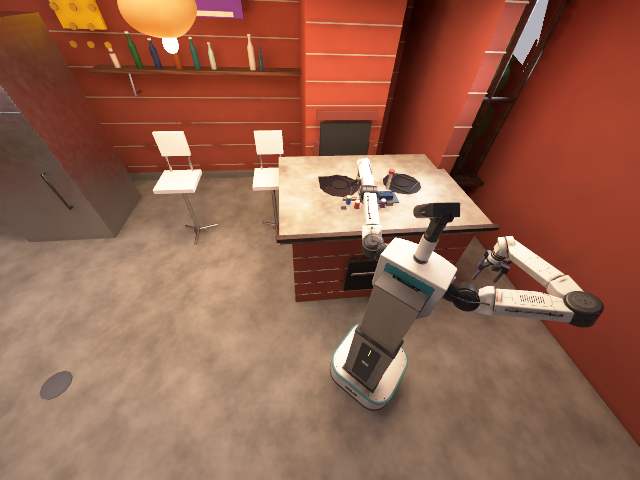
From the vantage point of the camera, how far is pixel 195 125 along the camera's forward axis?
3552mm

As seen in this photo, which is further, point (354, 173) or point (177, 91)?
point (177, 91)

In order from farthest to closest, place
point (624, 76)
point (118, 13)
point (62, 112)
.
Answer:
point (118, 13) → point (62, 112) → point (624, 76)

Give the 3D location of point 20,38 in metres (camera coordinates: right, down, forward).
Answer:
(-2.450, -1.648, 2.064)

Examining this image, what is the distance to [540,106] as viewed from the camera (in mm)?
2373

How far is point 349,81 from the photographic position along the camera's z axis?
2514 millimetres

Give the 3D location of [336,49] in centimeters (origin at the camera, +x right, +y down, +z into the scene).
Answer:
(15.2, -175.8, 232.9)

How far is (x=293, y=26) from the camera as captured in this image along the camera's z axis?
292.0 centimetres

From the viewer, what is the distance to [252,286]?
2.639 m

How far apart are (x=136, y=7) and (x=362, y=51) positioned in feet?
5.797

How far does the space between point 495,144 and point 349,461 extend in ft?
11.127

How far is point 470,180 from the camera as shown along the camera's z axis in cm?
313.3

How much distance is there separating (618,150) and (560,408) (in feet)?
6.519

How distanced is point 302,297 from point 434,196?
5.077 ft

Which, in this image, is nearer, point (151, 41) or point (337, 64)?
point (337, 64)

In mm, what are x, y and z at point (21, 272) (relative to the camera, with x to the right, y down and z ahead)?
(-3136, 341, 2651)

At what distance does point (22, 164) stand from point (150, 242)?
48.45 inches

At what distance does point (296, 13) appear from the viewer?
2.844 metres

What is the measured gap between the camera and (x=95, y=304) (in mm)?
2428

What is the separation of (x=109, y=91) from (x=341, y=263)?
3624mm

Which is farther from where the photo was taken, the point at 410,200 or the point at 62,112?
the point at 62,112

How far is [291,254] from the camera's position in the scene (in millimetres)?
2972

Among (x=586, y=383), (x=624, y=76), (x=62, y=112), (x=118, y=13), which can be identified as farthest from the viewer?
(x=118, y=13)
